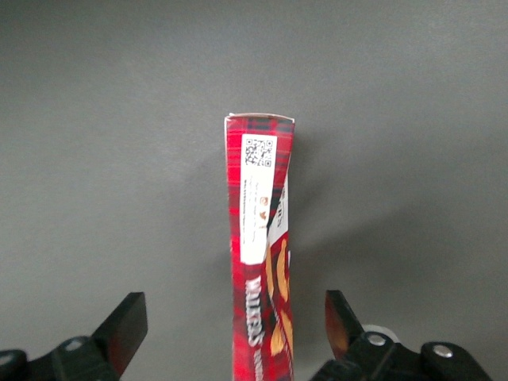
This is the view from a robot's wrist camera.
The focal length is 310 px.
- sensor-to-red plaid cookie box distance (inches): 6.7
